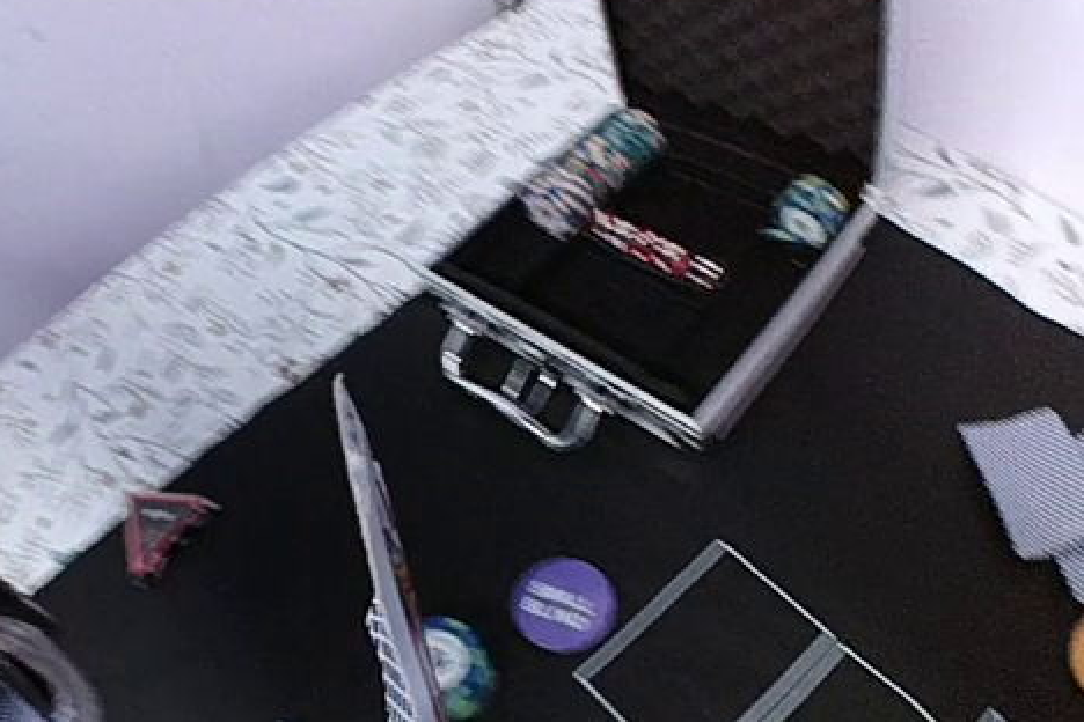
<question>Planning a pinch grasp on the purple disc: how wide is it, in inches?</question>
<answer>1.9</answer>
<question>In this image, which is closer: the purple disc or the red triangle marker?</question>
<answer>purple disc</answer>
